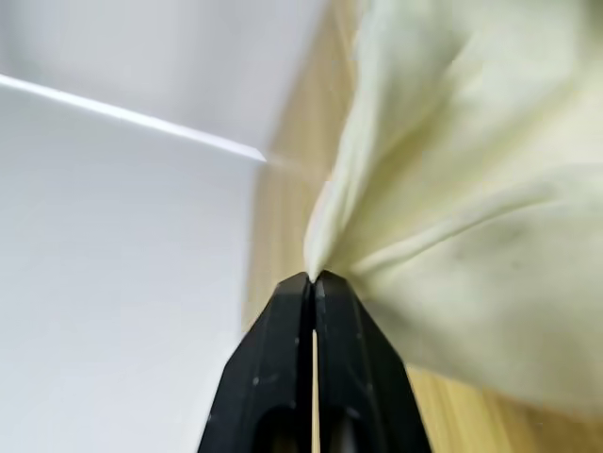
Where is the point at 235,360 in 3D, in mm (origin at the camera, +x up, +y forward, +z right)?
(-25, 62, -16)

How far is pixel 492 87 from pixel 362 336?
0.202 metres

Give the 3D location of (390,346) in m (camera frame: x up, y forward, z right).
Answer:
(-0.023, 0.064, 0.019)

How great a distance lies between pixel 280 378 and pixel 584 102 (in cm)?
22.9

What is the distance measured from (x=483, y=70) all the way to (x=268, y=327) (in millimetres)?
217

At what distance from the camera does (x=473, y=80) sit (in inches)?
7.38

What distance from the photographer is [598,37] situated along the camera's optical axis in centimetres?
15.9

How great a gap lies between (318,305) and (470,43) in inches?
8.32

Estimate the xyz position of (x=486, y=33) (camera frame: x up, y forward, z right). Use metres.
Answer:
(0.137, 0.183, 0.116)

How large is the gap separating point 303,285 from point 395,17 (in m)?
0.197

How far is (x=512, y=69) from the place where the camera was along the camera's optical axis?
0.179 metres

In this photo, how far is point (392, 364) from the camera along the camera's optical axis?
61 millimetres

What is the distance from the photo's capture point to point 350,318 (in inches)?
2.72

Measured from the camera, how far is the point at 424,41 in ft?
0.605

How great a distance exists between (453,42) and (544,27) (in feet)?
0.168

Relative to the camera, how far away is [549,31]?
168mm

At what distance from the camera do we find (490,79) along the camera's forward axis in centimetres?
18.4

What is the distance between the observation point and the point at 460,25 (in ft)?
0.605
